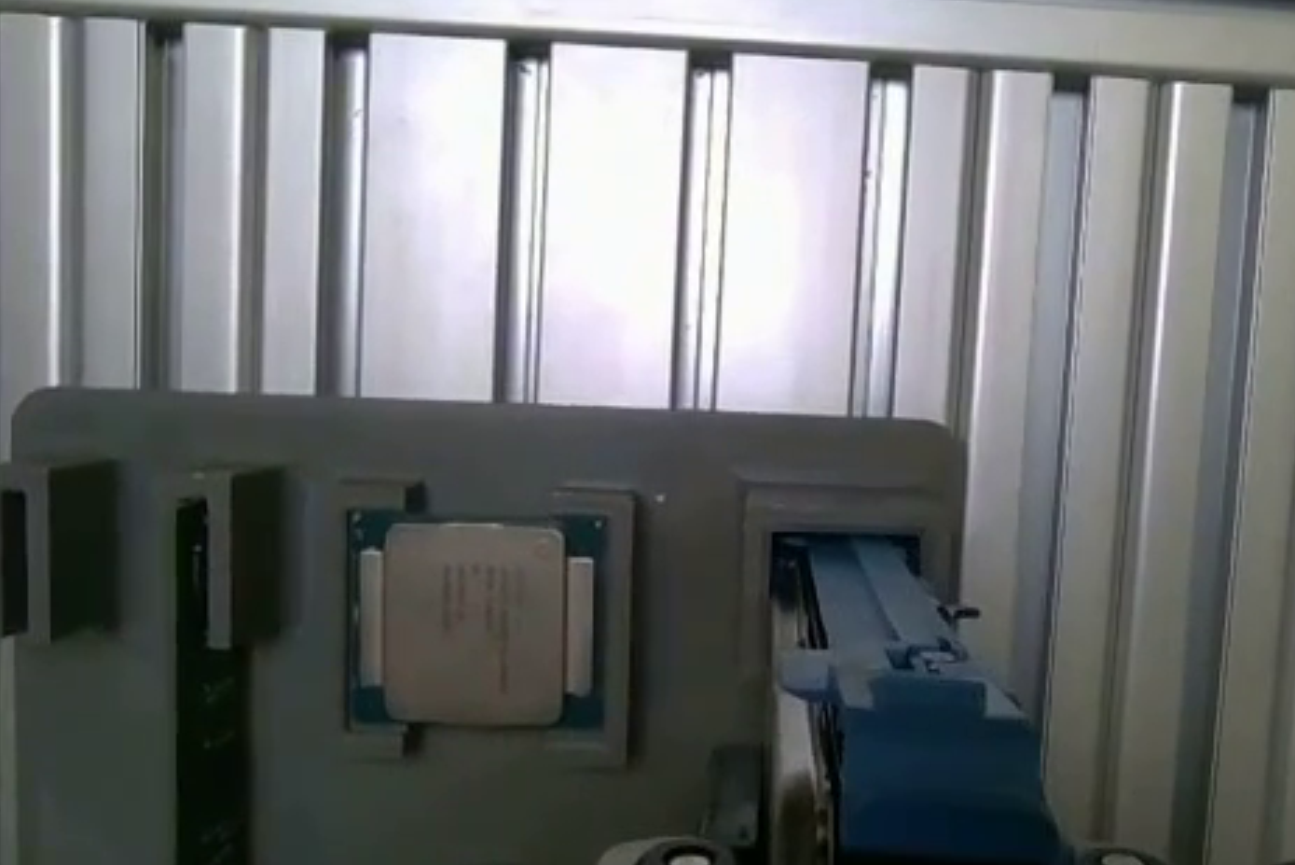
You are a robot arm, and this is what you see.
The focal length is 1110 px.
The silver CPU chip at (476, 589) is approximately 3.7 cm in width.
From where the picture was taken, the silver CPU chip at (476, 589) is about 22.3 cm away.
